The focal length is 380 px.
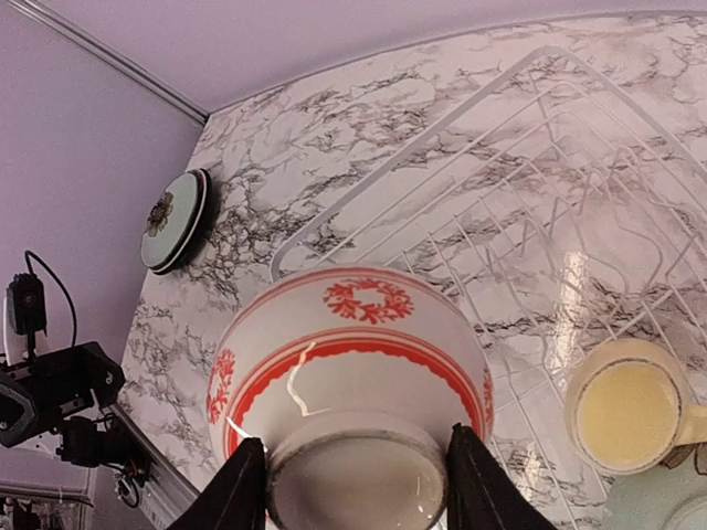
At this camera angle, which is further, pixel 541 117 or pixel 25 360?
pixel 541 117

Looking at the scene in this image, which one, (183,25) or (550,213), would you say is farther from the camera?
(183,25)

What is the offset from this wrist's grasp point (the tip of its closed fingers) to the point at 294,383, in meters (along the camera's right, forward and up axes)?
(-0.014, 0.003, 0.020)

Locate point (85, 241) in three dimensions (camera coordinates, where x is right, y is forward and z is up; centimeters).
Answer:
(-57.0, 70.6, 4.6)

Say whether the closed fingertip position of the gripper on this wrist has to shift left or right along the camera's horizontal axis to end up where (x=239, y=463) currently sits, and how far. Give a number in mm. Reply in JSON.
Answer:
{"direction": "left", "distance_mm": 26}

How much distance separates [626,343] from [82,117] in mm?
964

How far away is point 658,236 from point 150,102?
3.269 ft

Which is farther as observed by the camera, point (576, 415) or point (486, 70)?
point (486, 70)

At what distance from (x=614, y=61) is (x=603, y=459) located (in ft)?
1.294

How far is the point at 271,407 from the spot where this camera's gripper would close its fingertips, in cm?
2.4

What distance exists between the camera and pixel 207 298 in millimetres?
579

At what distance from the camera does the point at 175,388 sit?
0.560 meters

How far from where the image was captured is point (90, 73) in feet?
2.177

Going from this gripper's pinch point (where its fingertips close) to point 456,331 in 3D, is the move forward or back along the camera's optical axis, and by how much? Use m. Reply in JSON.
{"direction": "forward", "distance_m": 0.021}

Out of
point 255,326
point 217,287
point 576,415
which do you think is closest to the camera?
point 255,326

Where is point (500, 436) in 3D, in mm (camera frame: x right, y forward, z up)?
(129, 273, -143)

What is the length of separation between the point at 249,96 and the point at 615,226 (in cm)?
73.0

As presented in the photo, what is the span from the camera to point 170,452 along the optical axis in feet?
1.697

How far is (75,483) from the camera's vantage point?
0.662m

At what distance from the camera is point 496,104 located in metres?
0.380

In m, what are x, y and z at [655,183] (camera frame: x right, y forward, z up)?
(0.274, 0.253, 0.069)

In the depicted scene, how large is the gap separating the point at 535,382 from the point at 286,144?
19.53 inches

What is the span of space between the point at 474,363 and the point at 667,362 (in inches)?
4.34

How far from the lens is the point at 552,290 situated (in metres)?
0.288

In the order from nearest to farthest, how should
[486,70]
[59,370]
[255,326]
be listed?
[255,326], [59,370], [486,70]

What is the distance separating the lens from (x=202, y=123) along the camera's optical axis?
35.58 inches

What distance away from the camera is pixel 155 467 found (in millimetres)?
528
